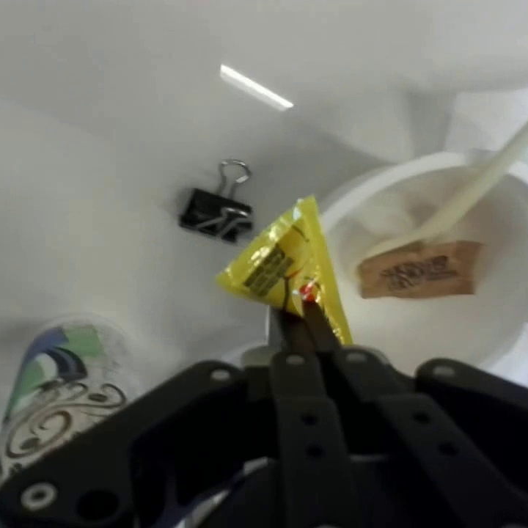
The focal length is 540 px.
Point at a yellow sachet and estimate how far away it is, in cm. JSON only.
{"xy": [290, 257], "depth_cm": 15.6}
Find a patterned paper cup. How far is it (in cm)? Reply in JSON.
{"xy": [58, 395], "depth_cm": 23.7}
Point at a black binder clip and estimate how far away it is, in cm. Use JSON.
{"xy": [215, 213], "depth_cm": 27.0}
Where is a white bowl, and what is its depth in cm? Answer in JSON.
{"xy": [439, 333], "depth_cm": 32.0}
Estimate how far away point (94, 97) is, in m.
0.238
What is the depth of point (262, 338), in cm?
33.1
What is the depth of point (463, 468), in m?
0.084
